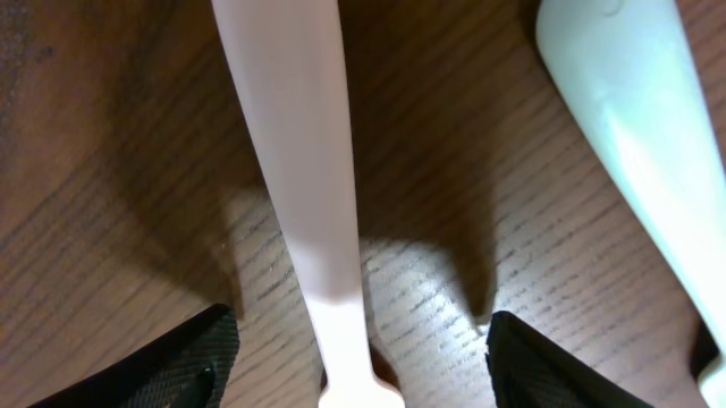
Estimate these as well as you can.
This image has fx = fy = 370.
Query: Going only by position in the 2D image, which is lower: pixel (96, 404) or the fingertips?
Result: Pixel (96, 404).
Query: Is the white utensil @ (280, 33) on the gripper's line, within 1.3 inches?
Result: Nope.
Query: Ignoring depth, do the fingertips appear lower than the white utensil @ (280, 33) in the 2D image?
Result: Yep.
